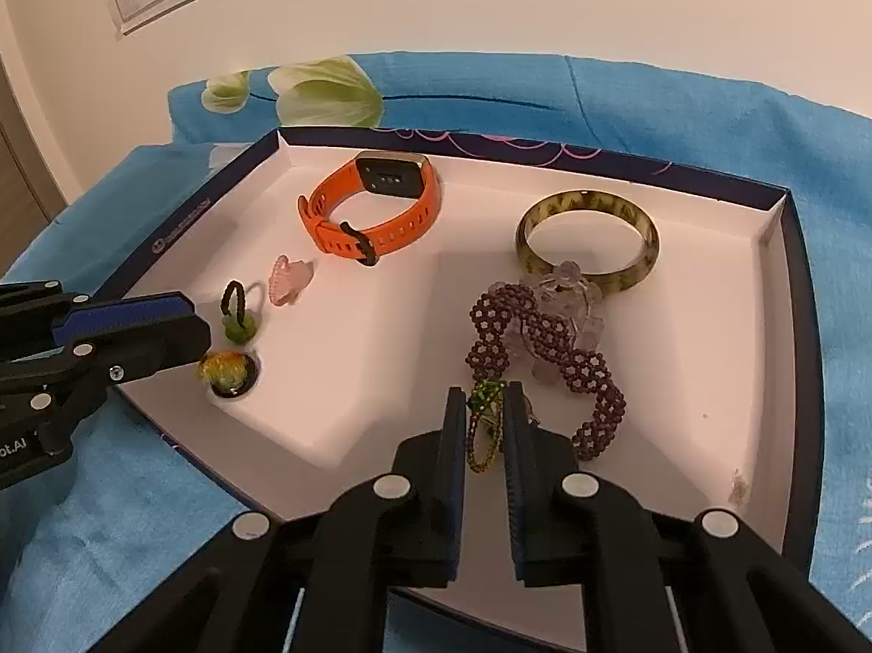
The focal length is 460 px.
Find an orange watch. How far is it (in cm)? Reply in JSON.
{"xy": [382, 172], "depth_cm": 22.6}
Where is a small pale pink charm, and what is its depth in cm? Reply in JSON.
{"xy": [291, 275], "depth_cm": 19.4}
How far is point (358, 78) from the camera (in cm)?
30.7
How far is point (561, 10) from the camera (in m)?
0.24
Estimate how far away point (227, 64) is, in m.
0.37
